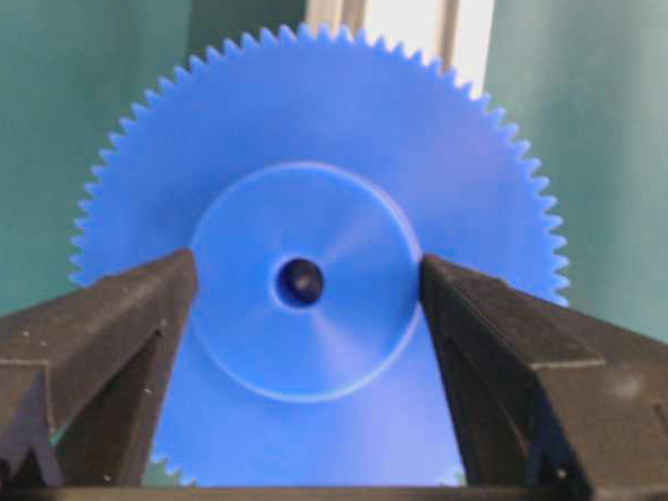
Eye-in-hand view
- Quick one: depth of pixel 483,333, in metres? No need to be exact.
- Roughly 0.12 m.
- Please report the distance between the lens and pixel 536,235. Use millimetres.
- Roughly 171 mm.
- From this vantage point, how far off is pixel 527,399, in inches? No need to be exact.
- Roughly 4 in.
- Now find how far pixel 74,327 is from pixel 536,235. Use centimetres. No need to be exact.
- Roughly 11 cm.
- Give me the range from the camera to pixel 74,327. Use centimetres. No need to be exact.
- Roughly 11 cm.
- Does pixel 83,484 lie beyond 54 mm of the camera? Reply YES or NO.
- YES.
